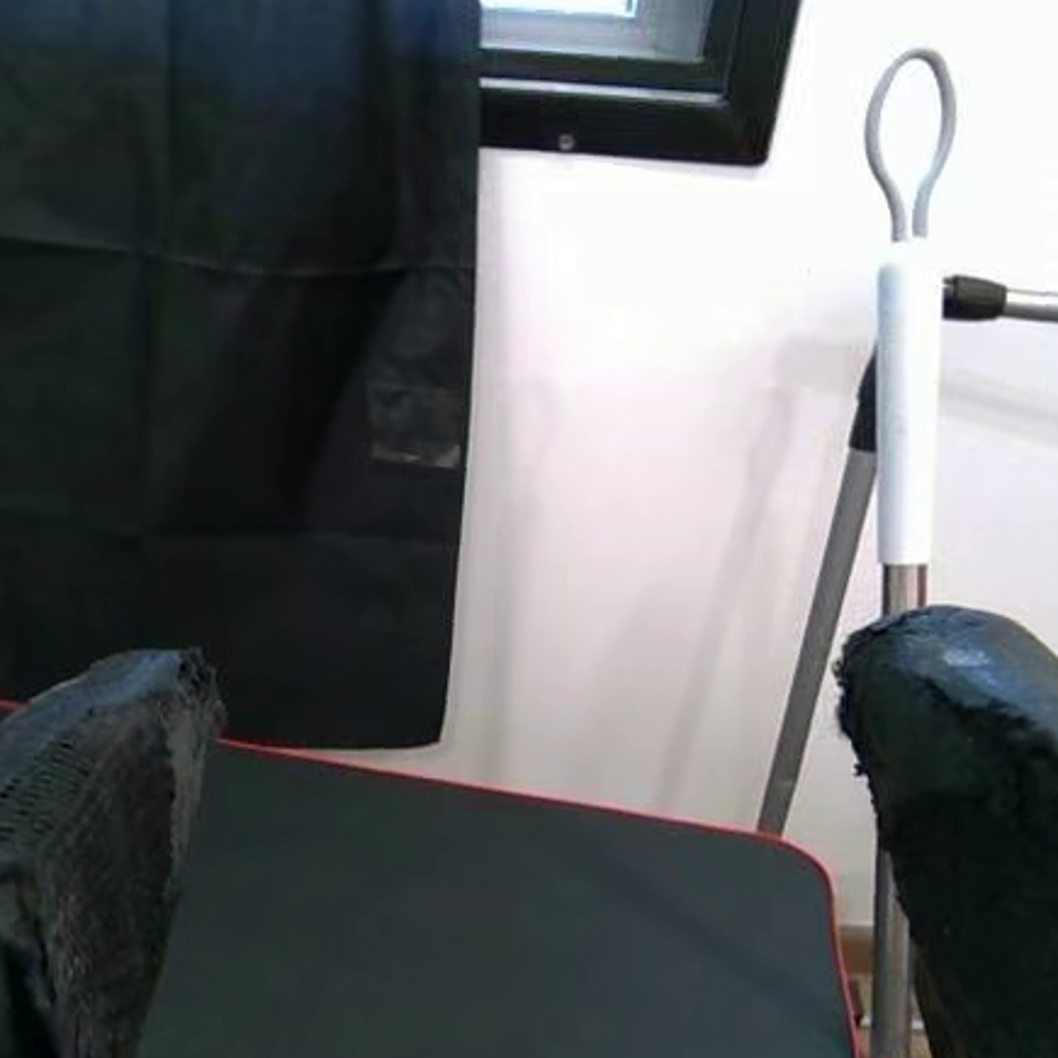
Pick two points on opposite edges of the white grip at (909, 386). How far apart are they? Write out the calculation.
Physical size ≈ 14.5 cm
Edges: (909, 242), (909, 563)
Size in pixels = 563 - 242 = 321 px
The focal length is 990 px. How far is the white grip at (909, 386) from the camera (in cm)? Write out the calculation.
Distance = focal length · physical size / size in pixels = 990 · 14.5 / 321 = 44.7 cm
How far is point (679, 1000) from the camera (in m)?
0.515
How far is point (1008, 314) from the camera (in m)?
0.624
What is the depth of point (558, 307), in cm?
72.6
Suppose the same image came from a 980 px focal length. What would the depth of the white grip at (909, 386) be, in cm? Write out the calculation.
Distance = focal length · physical size / size in pixels = 980 · 14.5 / 321 = 44.3 cm
